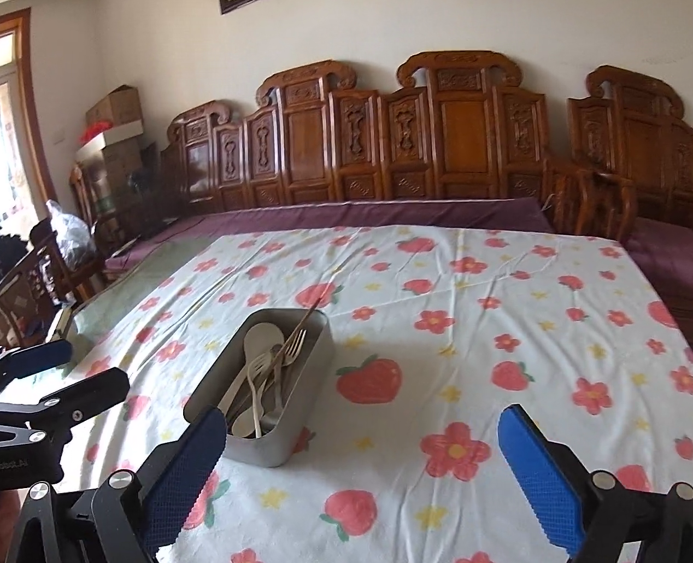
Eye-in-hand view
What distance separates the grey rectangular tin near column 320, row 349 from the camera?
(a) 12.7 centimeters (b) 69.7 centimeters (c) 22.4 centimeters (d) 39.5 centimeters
d
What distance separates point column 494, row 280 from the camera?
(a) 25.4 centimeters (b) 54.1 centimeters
b
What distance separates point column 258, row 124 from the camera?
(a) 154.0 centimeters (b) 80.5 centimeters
a
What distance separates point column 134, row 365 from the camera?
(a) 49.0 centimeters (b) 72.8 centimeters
a
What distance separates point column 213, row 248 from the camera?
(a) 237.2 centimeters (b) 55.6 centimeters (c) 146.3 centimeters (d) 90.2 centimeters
d
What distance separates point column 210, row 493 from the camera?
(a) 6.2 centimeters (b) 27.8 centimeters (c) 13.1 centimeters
b
